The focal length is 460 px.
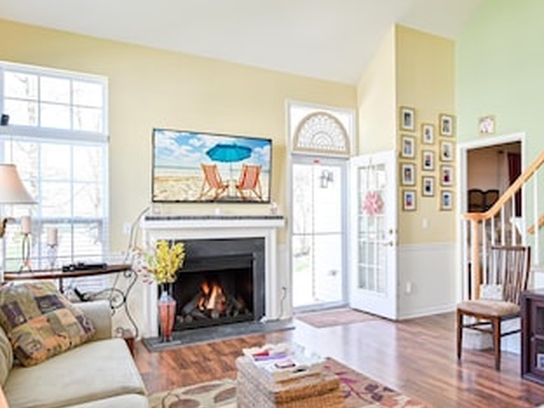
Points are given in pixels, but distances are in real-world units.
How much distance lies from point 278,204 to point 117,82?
204 centimetres

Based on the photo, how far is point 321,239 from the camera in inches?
230

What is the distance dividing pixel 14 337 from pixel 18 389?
43cm

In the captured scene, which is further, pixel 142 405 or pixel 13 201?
pixel 13 201

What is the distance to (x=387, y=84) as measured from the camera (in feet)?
17.5

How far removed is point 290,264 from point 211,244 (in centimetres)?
98

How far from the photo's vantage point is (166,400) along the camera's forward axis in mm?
3140

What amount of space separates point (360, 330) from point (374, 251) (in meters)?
1.11

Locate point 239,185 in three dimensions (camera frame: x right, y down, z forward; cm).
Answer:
(-30, -20, 524)

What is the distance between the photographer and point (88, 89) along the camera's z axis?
4794mm

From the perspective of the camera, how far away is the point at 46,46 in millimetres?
4628

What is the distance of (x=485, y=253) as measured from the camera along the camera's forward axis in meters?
4.04

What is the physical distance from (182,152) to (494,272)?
10.8 feet

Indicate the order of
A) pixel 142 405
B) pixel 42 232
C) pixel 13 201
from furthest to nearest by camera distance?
pixel 42 232 → pixel 13 201 → pixel 142 405

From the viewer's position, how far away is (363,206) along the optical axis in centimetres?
559

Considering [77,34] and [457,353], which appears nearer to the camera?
[457,353]

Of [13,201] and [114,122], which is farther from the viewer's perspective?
[114,122]

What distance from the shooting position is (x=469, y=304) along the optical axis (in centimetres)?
360

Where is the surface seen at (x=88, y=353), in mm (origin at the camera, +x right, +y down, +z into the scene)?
(-957, 809, 2698)

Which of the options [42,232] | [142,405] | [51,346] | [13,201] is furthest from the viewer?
[42,232]

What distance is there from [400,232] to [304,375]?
10.9 ft

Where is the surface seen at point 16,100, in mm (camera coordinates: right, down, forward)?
(-2180, -911, 4546)

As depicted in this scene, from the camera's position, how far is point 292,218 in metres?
5.52
